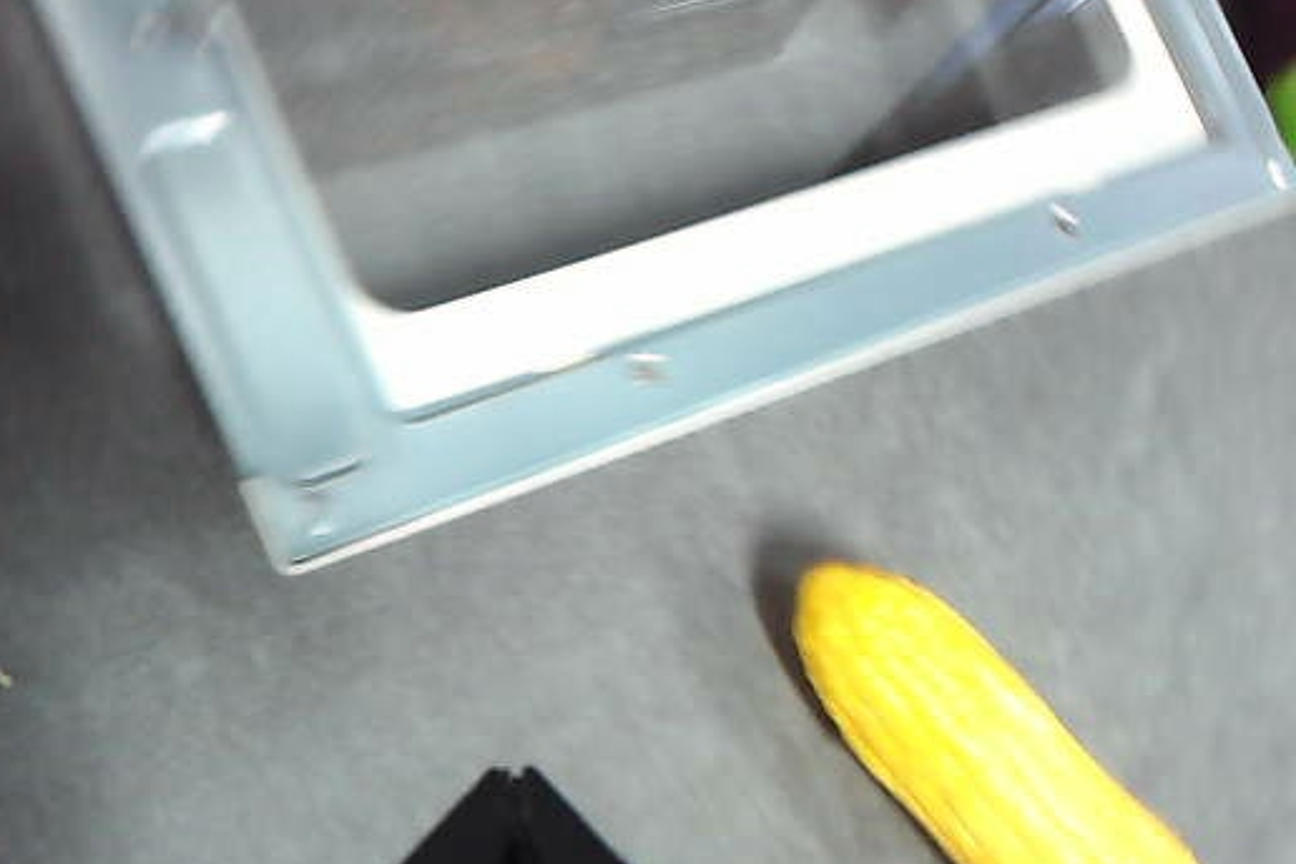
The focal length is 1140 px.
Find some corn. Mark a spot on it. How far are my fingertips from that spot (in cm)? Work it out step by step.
Where the fingertips would meet: at (520, 851), depth ≈ 12.3 cm
Corn: at (1005, 779), depth ≈ 26.4 cm
Ahead = object depth - fingertip depth = 26.4 - 12.3 = 14.1 cm
Right of the fingertips ≈ 11.3 cm
Down from the fingertips ≈ 1.7 cm
Distance = √(ahead² + right² + down²) = √(14.1² + 11.3² + 1.7²) = 18.1 cm
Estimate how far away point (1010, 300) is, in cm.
26.5
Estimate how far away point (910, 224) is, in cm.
25.9
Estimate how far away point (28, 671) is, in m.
0.232
